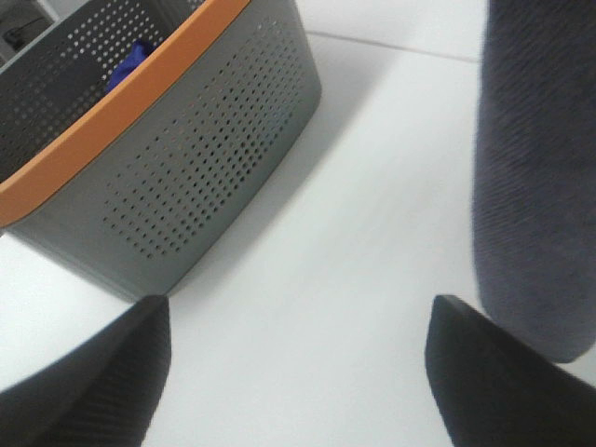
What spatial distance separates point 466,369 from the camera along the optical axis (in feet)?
0.320

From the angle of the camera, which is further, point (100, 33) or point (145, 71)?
point (100, 33)

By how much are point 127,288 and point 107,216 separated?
0.298ft

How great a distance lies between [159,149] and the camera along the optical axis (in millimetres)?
371

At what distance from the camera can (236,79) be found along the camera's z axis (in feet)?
1.340

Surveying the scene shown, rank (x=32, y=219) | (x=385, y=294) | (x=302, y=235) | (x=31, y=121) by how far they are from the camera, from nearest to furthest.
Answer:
(x=32, y=219) → (x=385, y=294) → (x=302, y=235) → (x=31, y=121)

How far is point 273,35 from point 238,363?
0.294 m

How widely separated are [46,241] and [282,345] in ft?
0.655

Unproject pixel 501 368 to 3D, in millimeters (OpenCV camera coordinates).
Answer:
(36, 29, 84)

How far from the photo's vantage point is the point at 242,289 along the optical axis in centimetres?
43.8

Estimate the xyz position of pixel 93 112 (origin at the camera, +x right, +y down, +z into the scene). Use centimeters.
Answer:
(-13.6, -6.3, 31.3)

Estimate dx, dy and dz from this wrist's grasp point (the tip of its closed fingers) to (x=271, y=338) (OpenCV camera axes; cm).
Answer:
(-2.3, 8.2, 28.0)

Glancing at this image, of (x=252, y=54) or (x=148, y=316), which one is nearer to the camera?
(x=148, y=316)

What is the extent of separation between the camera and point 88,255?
14.65 inches

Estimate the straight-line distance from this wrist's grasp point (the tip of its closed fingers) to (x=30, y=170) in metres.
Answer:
0.248

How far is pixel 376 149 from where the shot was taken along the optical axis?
1.599ft

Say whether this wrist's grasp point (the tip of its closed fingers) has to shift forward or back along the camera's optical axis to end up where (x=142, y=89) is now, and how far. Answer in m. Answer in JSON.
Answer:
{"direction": "forward", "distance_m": 0.211}

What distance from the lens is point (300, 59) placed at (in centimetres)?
48.0

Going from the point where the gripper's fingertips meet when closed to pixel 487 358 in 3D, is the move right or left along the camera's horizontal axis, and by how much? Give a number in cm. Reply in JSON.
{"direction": "right", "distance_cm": 3.5}

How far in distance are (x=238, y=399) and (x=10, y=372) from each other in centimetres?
25.4

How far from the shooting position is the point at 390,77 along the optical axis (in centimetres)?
54.5

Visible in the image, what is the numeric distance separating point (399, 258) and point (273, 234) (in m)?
0.129

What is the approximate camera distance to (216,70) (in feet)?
1.262

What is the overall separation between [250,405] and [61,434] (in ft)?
1.083

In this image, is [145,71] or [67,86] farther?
[67,86]

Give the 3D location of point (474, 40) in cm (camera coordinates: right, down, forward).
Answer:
(20.1, -19.0, 53.7)

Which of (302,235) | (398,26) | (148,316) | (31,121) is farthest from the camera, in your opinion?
(398,26)
